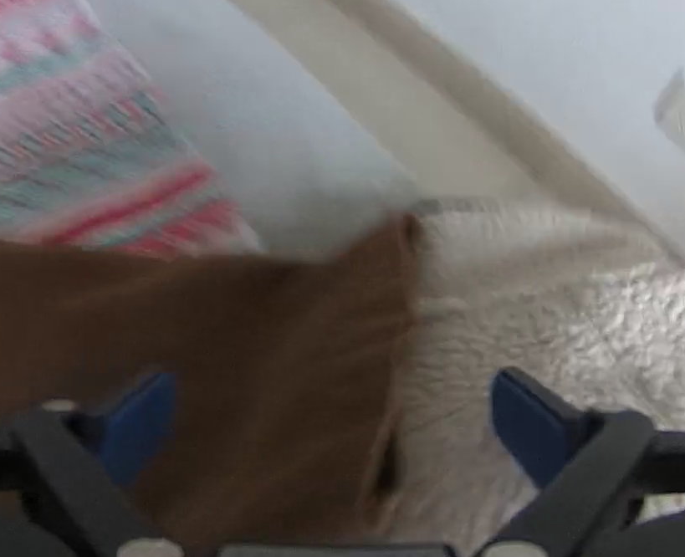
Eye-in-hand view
the spot at pixel (148, 92) camera distance (millimetres):
306
viewer distance to the spot at pixel (570, 201) (millimetres):
949
est. distance the spot at pixel (577, 113) to the spot at pixel (570, 201) (millimetres):
144
Euclidean distance the spot at pixel (447, 40) to the spot at pixel (421, 106) (millimetres):
127
